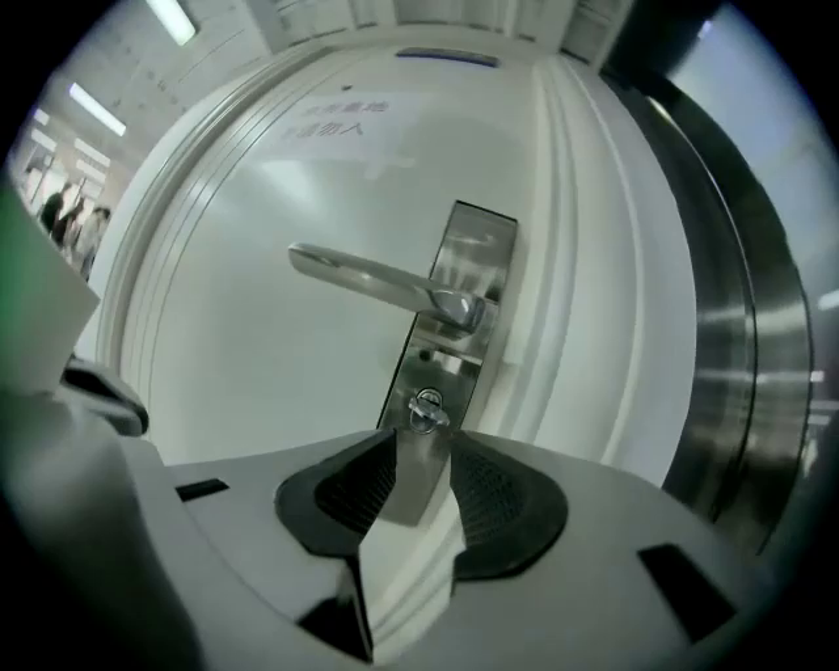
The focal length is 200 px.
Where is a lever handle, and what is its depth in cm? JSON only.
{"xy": [391, 285], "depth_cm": 11.2}
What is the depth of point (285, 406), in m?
0.173
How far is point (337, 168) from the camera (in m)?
0.198
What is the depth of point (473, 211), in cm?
18.1
